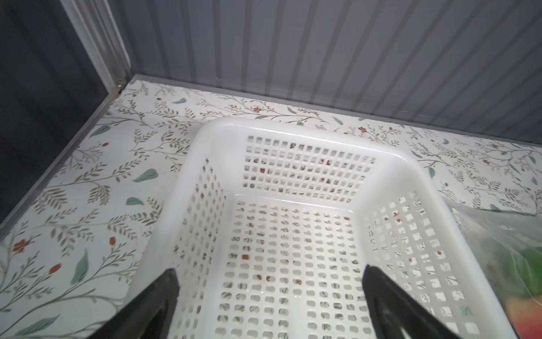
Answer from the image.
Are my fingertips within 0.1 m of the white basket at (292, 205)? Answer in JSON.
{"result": false}
